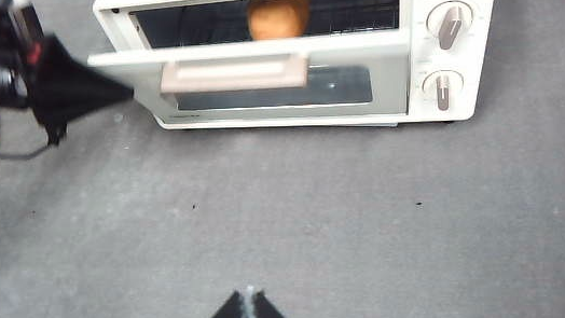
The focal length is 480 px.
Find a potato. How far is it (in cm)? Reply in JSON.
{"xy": [277, 16], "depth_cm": 47.1}
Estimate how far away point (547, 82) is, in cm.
55.2
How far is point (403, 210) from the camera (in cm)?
50.3
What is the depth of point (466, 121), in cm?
54.7
